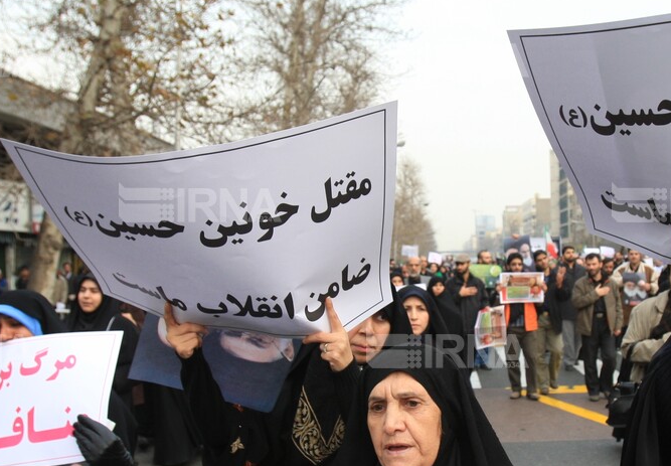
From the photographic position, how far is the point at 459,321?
24.8ft

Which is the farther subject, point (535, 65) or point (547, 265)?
point (547, 265)

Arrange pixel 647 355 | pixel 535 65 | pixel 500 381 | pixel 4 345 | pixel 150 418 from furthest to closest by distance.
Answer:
pixel 500 381, pixel 150 418, pixel 647 355, pixel 4 345, pixel 535 65

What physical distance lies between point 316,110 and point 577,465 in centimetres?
2079

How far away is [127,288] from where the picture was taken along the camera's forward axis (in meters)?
2.02

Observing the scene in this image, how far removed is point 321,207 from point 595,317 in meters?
7.21

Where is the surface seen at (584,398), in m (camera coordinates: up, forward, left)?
(-2.02, 8.45, -3.06)

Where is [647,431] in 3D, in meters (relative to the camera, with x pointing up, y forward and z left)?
(-0.57, 1.95, -0.90)

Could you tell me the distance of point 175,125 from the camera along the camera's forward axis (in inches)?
413

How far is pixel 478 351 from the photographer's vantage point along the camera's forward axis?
37.8 ft

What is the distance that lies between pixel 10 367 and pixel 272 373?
0.94 meters

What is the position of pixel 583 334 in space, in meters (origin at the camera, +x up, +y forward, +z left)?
(-1.22, 8.34, -2.99)

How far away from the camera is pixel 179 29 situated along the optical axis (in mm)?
9411

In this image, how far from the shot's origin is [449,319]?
6814 millimetres

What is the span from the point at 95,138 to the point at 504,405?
6.32 meters

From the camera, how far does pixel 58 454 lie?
2478 millimetres

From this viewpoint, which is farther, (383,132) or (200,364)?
(200,364)

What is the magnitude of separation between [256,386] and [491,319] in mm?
7509

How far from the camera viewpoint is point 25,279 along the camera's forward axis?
16764 mm

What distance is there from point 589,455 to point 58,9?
8.26 m

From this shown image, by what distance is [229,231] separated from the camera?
1757 millimetres

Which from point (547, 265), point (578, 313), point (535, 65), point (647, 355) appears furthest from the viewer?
point (547, 265)

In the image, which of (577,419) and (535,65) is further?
(577,419)
